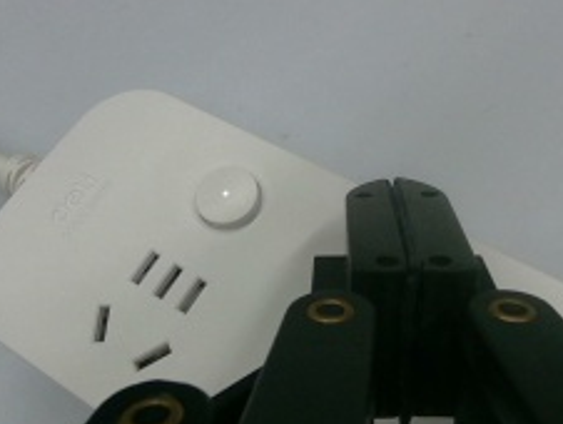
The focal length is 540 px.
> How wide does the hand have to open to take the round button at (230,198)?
roughly 1.5cm
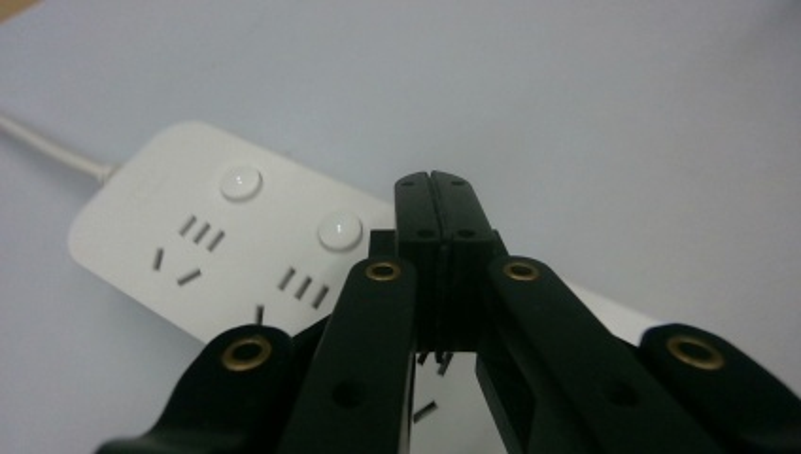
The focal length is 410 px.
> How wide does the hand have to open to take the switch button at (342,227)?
roughly 1.5cm
